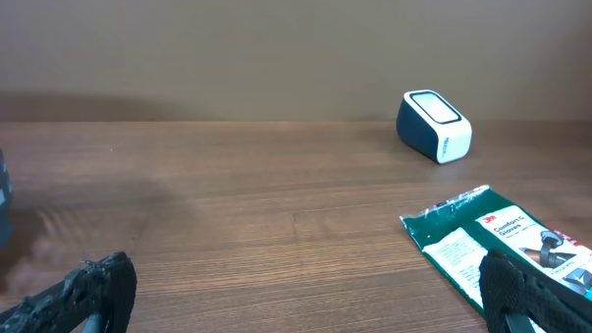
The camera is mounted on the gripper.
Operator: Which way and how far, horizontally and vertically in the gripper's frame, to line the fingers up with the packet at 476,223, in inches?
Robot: right 7.2 inches; down 6.0 inches
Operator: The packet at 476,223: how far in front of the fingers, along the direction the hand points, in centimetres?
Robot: 21.8 centimetres
